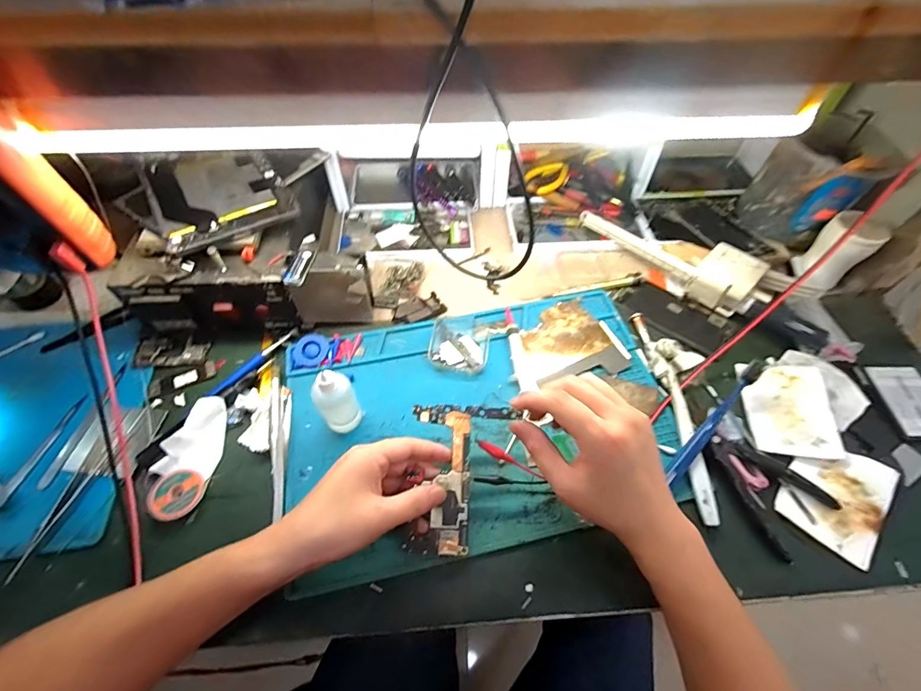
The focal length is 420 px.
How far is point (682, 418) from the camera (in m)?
0.413
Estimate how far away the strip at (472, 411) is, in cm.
38.0
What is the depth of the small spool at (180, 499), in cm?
36.8
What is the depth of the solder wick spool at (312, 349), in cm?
45.2
